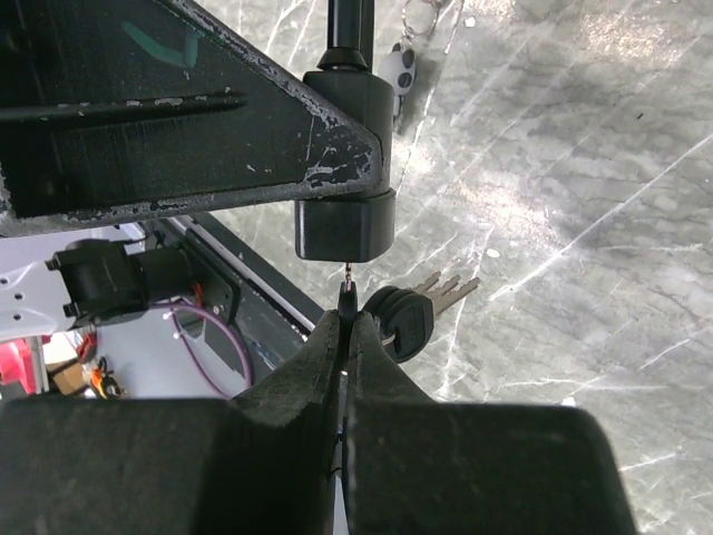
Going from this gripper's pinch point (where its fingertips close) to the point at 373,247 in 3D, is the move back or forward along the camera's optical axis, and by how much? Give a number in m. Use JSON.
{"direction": "back", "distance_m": 0.031}

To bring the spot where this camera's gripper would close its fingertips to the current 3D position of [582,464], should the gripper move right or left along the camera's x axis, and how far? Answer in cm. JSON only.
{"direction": "right", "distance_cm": 2.1}

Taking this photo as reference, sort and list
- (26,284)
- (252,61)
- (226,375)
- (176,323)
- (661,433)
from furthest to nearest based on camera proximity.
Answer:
1. (176,323)
2. (226,375)
3. (26,284)
4. (661,433)
5. (252,61)

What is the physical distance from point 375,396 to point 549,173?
219 mm

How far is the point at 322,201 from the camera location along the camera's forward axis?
0.11 metres

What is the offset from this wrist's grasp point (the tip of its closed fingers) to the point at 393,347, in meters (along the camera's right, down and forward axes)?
(0.017, 0.013, 0.021)

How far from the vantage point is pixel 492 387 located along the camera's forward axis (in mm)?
310

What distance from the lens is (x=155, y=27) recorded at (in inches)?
3.71

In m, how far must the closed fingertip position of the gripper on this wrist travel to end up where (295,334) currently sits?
0.30

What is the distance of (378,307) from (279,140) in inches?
3.38

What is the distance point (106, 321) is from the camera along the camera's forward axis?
17.69 inches

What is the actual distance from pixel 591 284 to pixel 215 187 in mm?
226

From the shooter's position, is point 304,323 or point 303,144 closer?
point 303,144

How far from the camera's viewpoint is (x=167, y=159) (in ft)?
0.33

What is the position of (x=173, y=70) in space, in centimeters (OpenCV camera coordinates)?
(-4.2, -4.3, 9.6)

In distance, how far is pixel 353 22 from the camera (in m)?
0.11

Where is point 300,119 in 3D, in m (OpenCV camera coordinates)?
(-0.015, -0.033, 0.101)

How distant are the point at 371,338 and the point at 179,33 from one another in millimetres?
84

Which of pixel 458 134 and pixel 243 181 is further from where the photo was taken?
pixel 458 134

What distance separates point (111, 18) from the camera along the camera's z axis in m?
0.09

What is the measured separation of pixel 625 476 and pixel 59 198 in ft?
1.04

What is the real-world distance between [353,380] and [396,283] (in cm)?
26.0

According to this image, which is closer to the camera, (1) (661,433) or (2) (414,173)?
(1) (661,433)

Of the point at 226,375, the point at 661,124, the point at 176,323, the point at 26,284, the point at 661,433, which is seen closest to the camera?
the point at 661,124

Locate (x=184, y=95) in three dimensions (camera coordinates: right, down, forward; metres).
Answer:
(-0.040, -0.038, 0.097)

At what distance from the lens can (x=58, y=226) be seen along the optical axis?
0.09 m

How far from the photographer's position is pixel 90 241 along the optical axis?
0.46 metres
